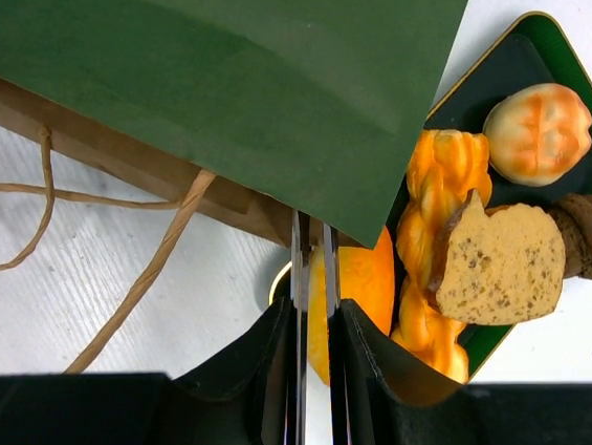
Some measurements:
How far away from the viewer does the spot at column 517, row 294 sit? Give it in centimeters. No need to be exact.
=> Around 28 centimeters
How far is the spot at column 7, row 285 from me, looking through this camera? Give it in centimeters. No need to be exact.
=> Around 25 centimeters
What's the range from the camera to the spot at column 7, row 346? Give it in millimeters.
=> Around 252 millimeters
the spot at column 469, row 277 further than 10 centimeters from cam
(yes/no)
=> Yes
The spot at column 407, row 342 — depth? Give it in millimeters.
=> Around 296 millimeters
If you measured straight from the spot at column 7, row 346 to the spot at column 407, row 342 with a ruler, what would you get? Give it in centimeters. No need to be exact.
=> Around 26 centimeters
